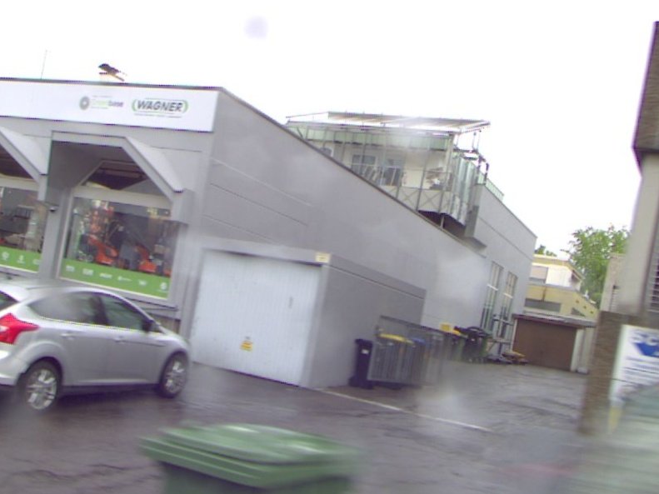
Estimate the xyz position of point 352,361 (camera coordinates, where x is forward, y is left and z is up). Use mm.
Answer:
(16534, -446, -2229)

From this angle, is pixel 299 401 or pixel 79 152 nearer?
pixel 299 401

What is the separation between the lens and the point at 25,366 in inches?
342

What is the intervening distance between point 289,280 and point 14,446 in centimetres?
830

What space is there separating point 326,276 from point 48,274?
6.79m

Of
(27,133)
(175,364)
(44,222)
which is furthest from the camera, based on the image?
(44,222)

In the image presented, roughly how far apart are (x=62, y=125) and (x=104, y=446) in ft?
38.7

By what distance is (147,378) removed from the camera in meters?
10.7

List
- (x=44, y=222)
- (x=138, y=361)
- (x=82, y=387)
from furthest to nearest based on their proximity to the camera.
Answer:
1. (x=44, y=222)
2. (x=138, y=361)
3. (x=82, y=387)

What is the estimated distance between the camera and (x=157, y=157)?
1636cm

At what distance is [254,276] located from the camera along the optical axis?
15770mm

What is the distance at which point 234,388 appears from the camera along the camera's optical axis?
1349 centimetres

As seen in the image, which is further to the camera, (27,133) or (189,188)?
(27,133)

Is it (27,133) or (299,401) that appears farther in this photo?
(27,133)

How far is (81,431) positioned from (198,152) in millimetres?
8791

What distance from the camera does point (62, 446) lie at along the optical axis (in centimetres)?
774

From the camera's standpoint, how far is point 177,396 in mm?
11352

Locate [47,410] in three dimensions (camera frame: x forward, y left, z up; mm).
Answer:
(9113, 3251, -1804)

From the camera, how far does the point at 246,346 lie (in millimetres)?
15580

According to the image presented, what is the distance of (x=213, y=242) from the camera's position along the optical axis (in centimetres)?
1604

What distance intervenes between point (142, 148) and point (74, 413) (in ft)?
25.0

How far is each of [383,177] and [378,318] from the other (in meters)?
17.5

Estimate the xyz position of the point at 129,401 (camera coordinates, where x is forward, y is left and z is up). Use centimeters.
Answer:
(1076, 270, -199)
